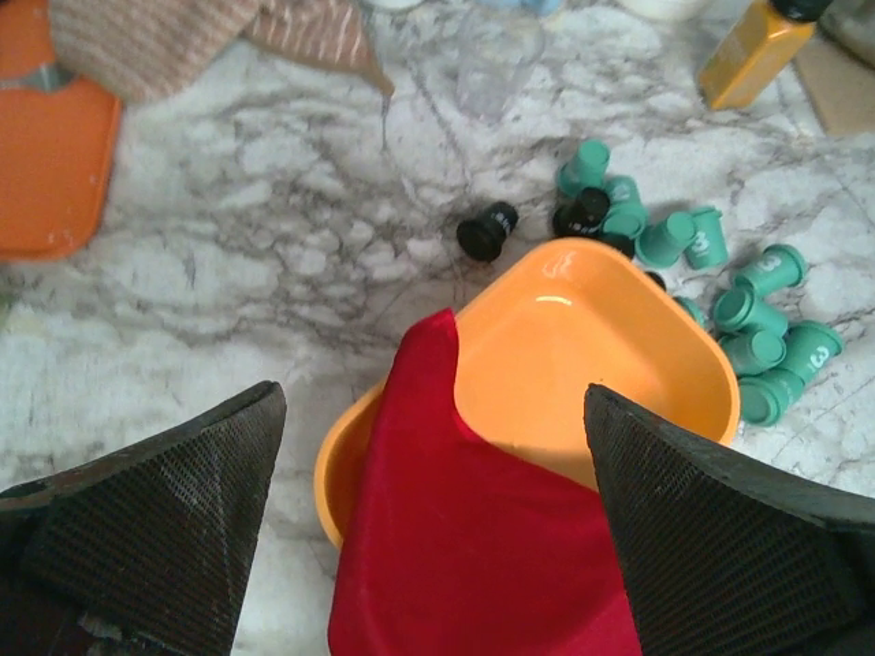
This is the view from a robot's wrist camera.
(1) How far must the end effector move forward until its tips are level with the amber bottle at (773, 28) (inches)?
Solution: Approx. 13.6 inches
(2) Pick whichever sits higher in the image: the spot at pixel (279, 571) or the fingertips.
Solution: The fingertips
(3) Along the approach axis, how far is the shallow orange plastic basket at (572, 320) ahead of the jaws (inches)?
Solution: Approx. 6.9 inches
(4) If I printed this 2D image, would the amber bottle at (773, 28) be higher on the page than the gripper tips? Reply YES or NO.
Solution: YES
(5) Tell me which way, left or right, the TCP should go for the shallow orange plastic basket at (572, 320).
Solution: Right
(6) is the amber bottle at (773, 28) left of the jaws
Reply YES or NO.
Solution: NO
